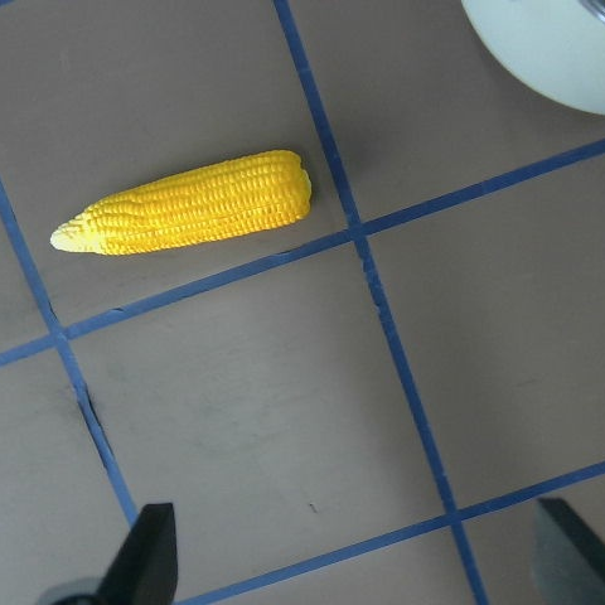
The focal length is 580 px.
what's the forward distance to the corn at x=259, y=192 from the fingertips along the gripper's axis -> 23.4 cm
What two moves in the plane normal to the approach direction would put the TCP in line with the corn at x=259, y=192? -> 4.2 cm left, 10.7 cm up
